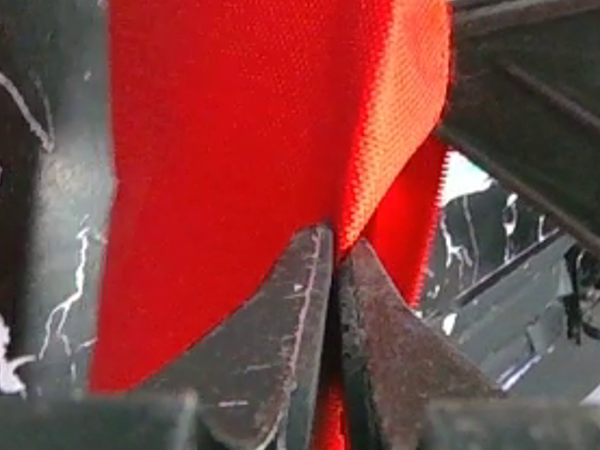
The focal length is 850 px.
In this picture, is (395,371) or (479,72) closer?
(395,371)

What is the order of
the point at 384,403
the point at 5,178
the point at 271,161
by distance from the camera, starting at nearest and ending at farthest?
the point at 384,403 → the point at 271,161 → the point at 5,178

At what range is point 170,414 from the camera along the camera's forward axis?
39 mm

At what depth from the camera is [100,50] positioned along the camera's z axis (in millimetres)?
280

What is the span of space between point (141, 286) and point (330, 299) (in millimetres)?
84

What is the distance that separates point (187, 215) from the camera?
18.3cm

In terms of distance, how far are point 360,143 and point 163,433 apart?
103 mm

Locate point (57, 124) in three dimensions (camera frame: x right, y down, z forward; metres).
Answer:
(-0.077, -0.032, 0.274)

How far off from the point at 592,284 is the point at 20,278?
1.322 ft

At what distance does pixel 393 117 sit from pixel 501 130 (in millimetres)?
58

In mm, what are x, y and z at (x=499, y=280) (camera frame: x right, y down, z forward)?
(115, 31, 487)

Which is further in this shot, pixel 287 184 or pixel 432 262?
pixel 432 262

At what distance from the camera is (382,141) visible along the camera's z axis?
0.457ft

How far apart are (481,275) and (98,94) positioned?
0.858ft

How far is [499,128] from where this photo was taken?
191 mm

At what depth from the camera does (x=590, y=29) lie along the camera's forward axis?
0.567ft

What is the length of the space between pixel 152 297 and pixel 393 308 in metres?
0.104

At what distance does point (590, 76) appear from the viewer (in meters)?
0.177

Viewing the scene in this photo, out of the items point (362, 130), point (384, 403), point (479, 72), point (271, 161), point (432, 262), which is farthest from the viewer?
point (432, 262)

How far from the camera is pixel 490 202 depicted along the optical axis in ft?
1.525

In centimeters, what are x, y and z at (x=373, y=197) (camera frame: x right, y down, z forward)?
(1.2, -0.5, 14.0)

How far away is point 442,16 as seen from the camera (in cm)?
14.9

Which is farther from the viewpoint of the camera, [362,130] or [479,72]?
[479,72]
